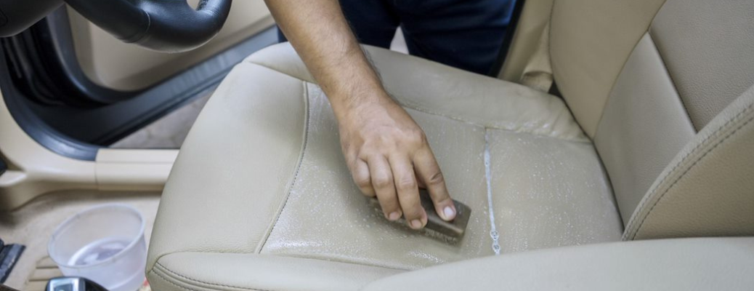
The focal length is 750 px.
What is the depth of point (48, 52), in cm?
115.6
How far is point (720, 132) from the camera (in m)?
0.553
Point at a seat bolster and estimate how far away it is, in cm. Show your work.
Location: (450, 92)
Opposite edges: (251, 55), (580, 128)
Size in pixels = √((580 - 251)² + (128 - 55)²) = 337 px
Real size ≈ 41.0 cm
Distance = focal length × real size / size in pixels = 750 × 41.0 / 337 = 91.2 cm
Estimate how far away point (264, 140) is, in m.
0.799
